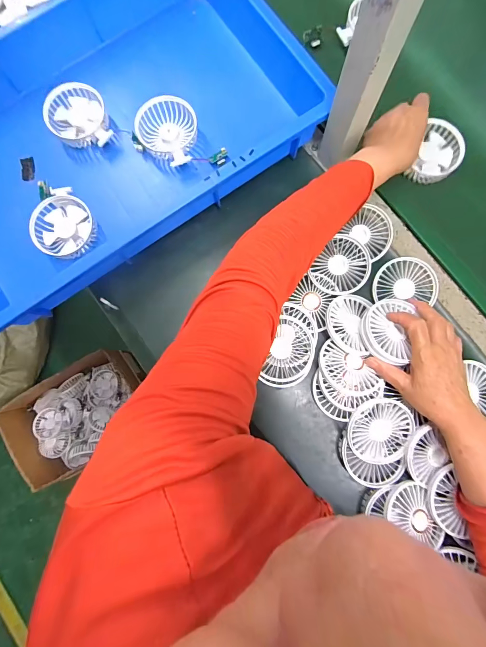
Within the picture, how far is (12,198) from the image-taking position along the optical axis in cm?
55.2

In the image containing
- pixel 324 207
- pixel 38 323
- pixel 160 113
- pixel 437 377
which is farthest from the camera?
pixel 38 323

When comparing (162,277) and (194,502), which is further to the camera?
(162,277)

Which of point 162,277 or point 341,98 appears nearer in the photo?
point 341,98

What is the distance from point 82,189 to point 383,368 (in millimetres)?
513

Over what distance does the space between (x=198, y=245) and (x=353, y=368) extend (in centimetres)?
29.6

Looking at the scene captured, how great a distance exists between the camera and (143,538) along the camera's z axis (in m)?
0.142

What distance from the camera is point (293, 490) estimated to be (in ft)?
0.989

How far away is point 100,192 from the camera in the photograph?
0.489 m

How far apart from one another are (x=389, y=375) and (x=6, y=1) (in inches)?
32.64

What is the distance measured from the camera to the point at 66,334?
1.137 meters

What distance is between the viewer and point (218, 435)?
180 millimetres

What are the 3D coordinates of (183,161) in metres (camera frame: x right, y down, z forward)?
(-0.088, -0.241, 0.463)

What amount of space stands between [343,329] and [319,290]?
0.211 ft

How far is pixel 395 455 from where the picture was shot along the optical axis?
0.417 meters

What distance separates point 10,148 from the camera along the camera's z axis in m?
0.535

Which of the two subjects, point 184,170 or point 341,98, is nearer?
point 341,98

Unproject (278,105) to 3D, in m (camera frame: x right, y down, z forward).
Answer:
(0.055, -0.337, 0.481)

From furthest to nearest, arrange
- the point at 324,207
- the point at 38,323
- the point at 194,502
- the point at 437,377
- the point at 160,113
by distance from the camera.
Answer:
the point at 38,323 → the point at 160,113 → the point at 437,377 → the point at 324,207 → the point at 194,502

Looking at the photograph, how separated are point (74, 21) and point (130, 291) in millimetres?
414

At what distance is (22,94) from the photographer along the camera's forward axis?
0.506 meters

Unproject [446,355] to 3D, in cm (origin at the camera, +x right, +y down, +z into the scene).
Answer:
(24.7, 3.9, 37.8)

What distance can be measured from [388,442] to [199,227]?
0.414 m
